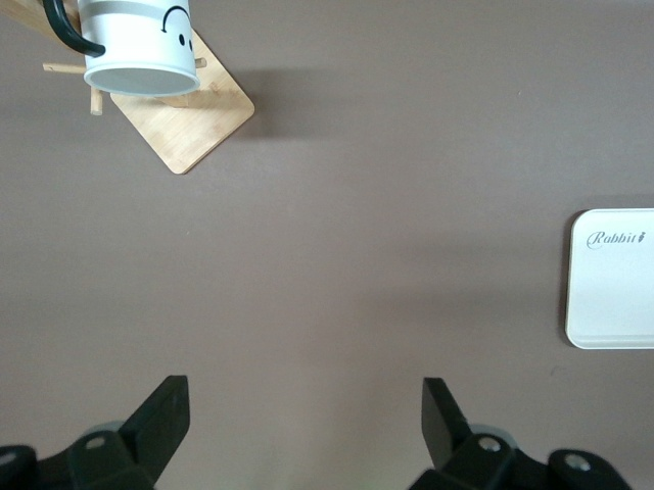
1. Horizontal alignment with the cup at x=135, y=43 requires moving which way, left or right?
left
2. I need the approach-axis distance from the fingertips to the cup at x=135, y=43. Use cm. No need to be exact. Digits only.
16
